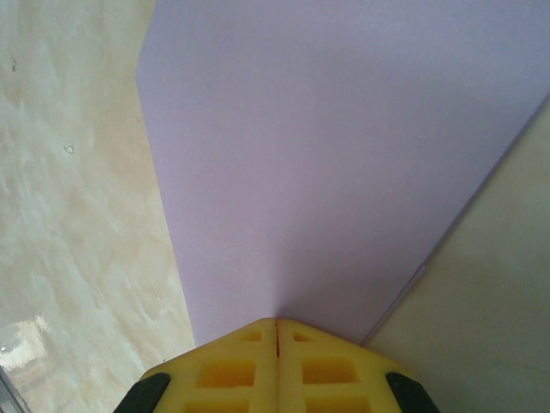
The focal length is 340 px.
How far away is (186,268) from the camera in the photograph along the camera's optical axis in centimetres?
11.1

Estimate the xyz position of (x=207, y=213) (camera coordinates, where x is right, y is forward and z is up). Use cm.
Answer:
(-2.0, 10.2, -0.1)

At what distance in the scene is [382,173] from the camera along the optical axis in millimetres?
71

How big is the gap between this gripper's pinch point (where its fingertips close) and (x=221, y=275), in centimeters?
2.5

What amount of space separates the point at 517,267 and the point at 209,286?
3.16 inches

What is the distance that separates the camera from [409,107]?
66 millimetres

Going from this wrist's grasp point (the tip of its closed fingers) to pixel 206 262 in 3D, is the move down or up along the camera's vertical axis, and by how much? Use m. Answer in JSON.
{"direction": "up", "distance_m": 0.019}

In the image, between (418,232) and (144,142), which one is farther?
(144,142)

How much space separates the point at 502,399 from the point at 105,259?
136 millimetres

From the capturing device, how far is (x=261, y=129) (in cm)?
8.6

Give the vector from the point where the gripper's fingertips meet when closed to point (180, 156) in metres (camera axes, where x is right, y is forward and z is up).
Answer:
(-0.030, 0.011, 0.052)

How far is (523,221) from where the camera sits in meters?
0.06

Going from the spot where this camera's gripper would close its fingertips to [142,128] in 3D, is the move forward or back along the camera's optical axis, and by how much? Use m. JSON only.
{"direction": "forward", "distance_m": 0.020}

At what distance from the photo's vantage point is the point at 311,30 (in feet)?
0.24

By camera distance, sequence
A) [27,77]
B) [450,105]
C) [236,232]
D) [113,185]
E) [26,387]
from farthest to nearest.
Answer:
[26,387], [27,77], [113,185], [236,232], [450,105]

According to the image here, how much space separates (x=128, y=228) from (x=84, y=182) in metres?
0.03

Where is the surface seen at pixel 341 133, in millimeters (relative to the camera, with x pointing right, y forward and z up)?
(15, 74, 17)

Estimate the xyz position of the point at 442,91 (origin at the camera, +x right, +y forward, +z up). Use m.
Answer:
(0.031, 0.062, 0.022)

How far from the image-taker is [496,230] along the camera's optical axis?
0.06 meters

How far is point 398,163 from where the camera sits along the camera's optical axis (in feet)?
0.23

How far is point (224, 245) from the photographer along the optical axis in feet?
0.33

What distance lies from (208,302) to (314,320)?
0.04 meters

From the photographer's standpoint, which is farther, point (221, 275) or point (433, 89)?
point (221, 275)

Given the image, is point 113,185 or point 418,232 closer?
point 418,232

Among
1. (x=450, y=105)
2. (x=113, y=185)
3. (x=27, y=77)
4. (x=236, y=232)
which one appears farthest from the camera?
(x=27, y=77)
